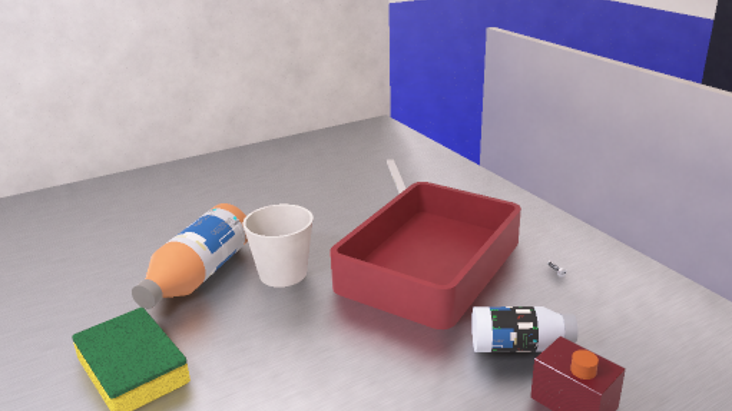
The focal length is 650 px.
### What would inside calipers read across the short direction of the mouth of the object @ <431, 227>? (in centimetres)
14.5

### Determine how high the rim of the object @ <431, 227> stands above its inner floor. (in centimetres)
4.5

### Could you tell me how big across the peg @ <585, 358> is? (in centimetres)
2.2

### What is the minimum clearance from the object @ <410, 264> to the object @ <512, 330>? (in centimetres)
2.2

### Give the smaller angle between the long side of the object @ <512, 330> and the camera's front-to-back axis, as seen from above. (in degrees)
87

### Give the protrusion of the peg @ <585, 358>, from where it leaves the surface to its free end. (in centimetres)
1.4

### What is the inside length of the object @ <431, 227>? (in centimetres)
21.0

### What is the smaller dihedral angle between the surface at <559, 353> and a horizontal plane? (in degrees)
0

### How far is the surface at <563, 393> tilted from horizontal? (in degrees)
90

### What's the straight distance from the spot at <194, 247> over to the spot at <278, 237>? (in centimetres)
10.2

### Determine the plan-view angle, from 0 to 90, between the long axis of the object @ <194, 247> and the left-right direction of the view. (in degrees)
68

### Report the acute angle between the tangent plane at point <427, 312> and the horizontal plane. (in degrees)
90

